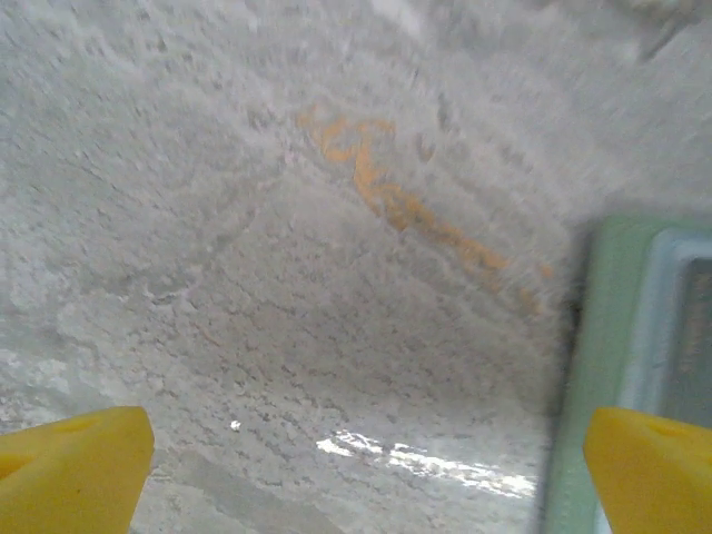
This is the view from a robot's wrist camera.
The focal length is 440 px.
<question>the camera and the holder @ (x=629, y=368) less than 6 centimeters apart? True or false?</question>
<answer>False.</answer>
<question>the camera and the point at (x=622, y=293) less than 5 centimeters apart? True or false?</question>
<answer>False.</answer>
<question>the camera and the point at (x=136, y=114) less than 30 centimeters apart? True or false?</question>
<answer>True.</answer>
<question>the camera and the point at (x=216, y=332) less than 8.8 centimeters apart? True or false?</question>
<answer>False.</answer>
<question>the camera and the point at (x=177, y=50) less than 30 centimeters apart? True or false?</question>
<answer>True.</answer>
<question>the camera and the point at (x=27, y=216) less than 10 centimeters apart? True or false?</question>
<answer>False.</answer>
